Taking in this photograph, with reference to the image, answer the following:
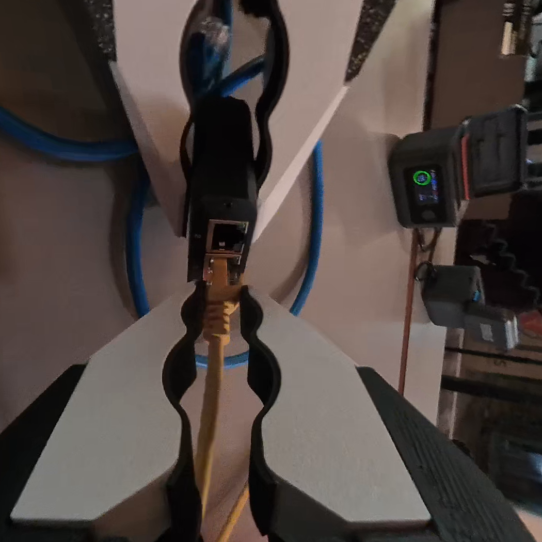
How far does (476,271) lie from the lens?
1.592ft

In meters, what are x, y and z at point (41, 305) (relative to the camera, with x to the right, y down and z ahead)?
(-0.082, 0.013, 0.137)

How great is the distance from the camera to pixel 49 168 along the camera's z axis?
0.14 meters

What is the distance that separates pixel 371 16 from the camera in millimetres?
131

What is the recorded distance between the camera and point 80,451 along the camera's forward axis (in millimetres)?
68

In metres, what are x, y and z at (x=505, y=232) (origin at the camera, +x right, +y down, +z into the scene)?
(0.836, -0.117, 1.679)

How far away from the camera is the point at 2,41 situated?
129 mm

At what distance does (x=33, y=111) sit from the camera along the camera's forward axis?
137 mm

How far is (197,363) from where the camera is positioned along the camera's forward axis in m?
0.20

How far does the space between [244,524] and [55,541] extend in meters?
0.22

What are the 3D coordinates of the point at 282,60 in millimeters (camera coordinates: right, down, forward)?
(1, -60, 133)

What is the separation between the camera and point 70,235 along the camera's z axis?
0.15m

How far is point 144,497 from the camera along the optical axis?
0.201 feet
